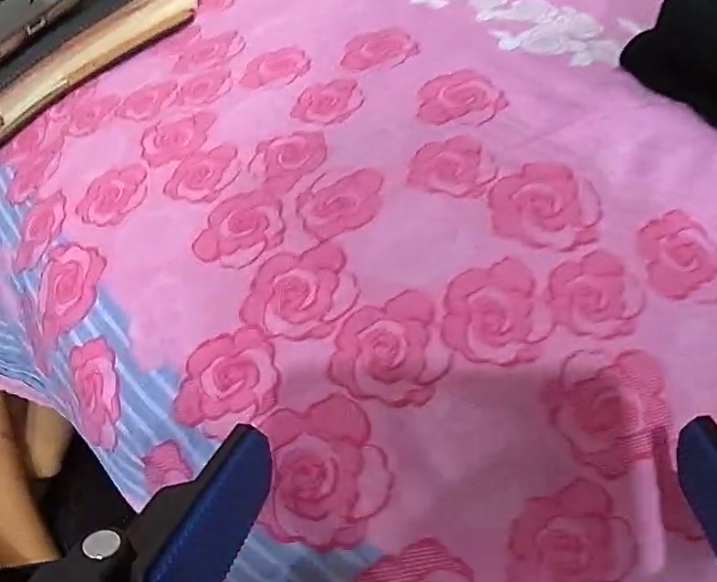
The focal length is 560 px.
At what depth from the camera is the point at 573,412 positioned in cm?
12.8

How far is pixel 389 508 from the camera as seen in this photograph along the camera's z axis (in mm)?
121

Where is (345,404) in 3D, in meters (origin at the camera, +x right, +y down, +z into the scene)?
(-0.004, 0.028, 0.137)

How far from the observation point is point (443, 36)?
0.239 metres

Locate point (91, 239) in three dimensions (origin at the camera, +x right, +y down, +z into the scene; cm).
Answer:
(-9.9, -1.7, 18.9)

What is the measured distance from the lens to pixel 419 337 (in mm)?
146

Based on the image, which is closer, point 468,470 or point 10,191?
point 468,470

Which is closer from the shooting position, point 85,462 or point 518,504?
point 518,504

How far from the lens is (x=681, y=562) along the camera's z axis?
0.101 m

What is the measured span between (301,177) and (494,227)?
0.070m

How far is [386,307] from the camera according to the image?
0.154 meters

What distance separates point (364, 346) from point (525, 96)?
0.409 ft

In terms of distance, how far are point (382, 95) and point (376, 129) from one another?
23 mm

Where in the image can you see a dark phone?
[9,31]

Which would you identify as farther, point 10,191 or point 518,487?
point 10,191

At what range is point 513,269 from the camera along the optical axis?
0.156m

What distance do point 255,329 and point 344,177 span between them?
64mm

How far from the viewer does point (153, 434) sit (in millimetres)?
142

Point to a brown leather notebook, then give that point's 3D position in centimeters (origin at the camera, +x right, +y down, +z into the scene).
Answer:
[82, 58], at (-15.2, -11.8, 25.5)
